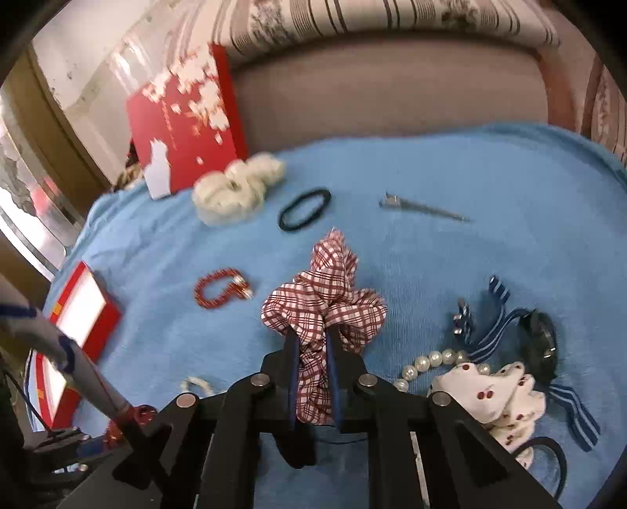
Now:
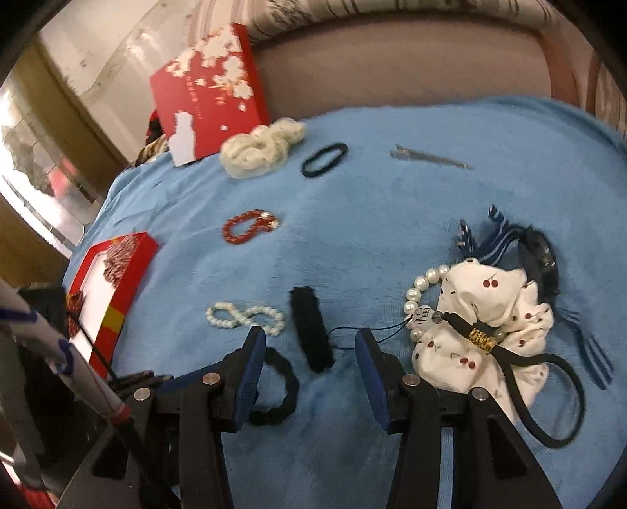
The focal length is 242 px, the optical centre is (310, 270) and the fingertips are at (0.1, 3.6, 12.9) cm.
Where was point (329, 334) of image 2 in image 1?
[309, 427]
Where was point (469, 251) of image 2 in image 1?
[465, 340]
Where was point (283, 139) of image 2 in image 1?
[260, 181]
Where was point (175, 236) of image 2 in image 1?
[147, 290]
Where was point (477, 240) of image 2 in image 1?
[474, 321]
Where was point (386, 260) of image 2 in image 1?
[372, 345]
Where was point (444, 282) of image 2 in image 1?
[435, 381]
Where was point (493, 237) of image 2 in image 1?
[493, 324]
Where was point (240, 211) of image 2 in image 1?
[213, 268]
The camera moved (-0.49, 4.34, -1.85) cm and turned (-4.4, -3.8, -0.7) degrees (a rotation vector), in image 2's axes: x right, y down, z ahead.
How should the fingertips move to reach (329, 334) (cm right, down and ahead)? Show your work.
In image 1: (309, 427)
Lens distortion: too large to triangulate
Depth ≈ 14.8 cm
Right of the camera ≈ 1.2 cm
Down from the camera ≈ 4.1 cm
Offset = (right, down, depth) − fingertips = (1.2, 4.1, 14.8) − (0.1, 3.6, 12.9) = (1.1, 0.5, 1.9) cm
Between the fingers? no
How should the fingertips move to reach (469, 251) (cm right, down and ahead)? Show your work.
In image 1: (465, 340)
Lens distortion: too large to triangulate
Depth ≈ 12.7 cm
Right of the camera ≈ 10.0 cm
Down from the camera ≈ -1.2 cm
Offset = (right, down, depth) − fingertips = (10.0, -1.2, 12.7) − (0.1, 3.6, 12.9) = (9.9, -4.8, -0.2) cm
Between the fingers? no
